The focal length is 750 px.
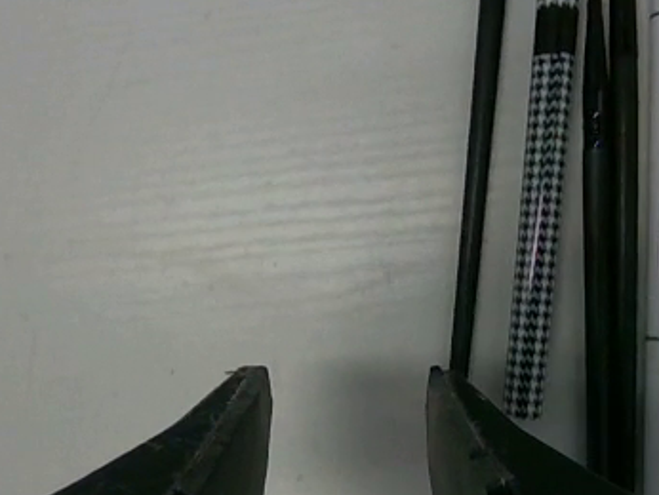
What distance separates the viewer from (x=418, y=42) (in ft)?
0.596

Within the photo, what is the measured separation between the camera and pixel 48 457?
198mm

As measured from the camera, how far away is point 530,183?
0.563 ft

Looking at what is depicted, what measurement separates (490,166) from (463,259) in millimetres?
23

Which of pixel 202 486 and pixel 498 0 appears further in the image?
pixel 498 0

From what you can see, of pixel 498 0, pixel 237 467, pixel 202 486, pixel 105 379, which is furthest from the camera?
pixel 105 379

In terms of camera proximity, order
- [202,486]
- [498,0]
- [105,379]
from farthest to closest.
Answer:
[105,379], [498,0], [202,486]

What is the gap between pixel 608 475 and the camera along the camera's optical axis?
16.8 cm

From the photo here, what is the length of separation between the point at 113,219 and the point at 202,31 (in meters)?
0.053

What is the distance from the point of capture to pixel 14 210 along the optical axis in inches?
7.93

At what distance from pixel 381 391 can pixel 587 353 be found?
49mm

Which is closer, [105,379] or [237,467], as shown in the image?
[237,467]

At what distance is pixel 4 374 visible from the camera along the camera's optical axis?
0.201m

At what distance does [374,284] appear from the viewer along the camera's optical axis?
182mm

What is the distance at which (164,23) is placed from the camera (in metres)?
0.194

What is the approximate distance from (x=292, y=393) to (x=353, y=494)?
0.029 meters

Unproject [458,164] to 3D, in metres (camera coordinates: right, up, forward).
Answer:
(0.031, 0.020, 0.179)

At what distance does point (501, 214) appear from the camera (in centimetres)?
17.7

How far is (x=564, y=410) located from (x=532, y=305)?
0.085 ft

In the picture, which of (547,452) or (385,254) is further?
(385,254)

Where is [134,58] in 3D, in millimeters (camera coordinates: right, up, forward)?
(-50, 49, 196)

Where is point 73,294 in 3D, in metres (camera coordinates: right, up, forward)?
(-0.067, -0.012, 0.198)
